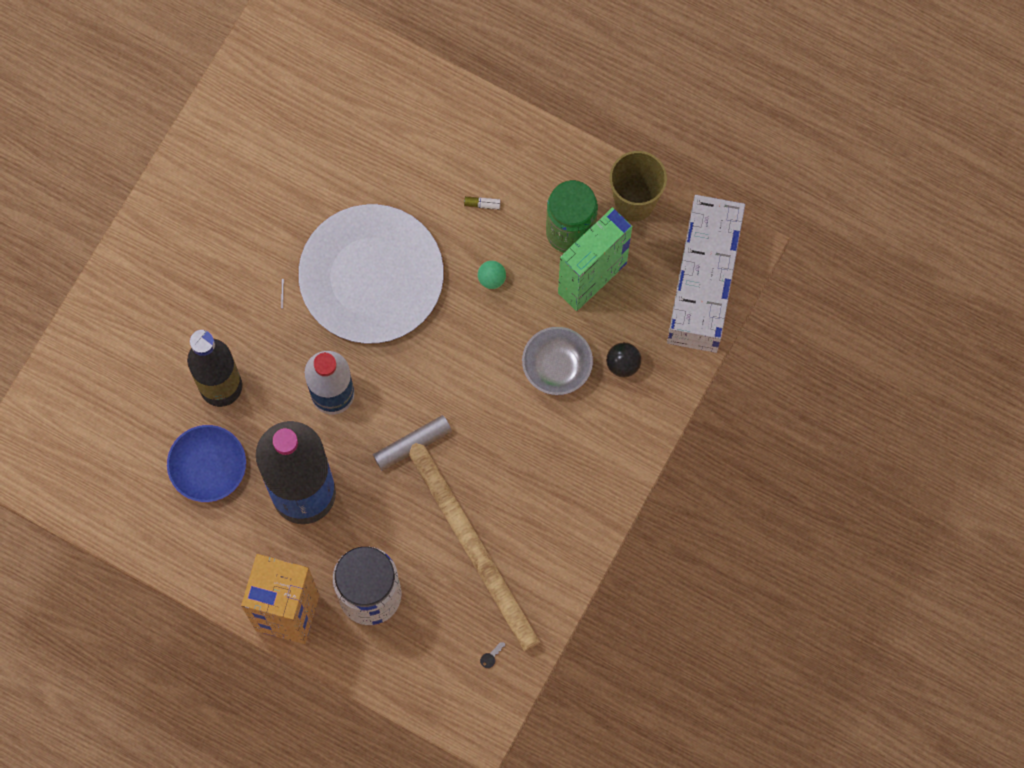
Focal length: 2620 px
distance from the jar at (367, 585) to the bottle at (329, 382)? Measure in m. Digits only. 0.28
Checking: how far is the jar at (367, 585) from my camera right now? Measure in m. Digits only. 3.40
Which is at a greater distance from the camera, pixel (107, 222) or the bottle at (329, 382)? pixel (107, 222)
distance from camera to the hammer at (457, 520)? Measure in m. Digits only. 3.54
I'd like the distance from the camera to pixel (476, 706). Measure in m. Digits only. 3.50
